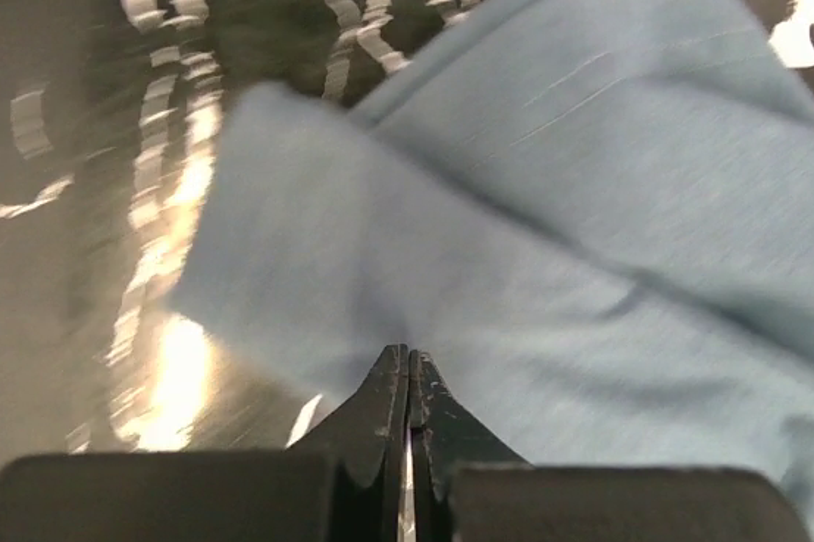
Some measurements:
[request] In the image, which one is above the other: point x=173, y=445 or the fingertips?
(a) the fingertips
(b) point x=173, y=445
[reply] a
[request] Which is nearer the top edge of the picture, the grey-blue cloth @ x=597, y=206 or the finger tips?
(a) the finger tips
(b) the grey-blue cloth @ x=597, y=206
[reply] b
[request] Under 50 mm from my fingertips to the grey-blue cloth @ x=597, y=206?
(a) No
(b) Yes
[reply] a
